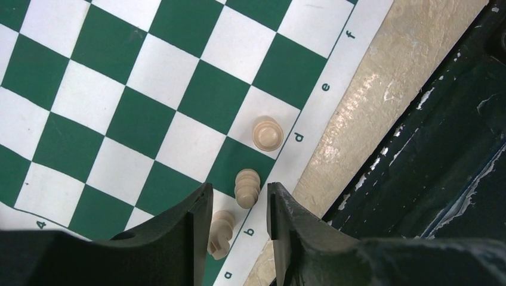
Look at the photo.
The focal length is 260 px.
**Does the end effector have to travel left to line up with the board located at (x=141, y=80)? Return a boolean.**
True

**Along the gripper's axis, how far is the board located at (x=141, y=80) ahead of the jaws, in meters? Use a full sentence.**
The board located at (x=141, y=80) lies ahead of the gripper tips, along the gripper axis, by 0.062 m.

